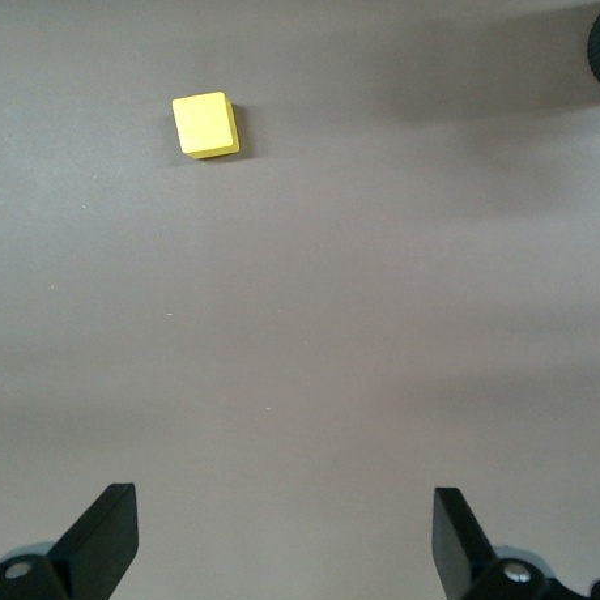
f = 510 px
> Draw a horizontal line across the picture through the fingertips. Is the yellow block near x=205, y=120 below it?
no
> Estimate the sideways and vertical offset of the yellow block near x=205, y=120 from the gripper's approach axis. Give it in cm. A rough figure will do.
left by 10, up by 20
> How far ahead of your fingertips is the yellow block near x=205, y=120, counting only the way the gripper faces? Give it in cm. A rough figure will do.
33
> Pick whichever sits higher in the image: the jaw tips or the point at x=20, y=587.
the jaw tips
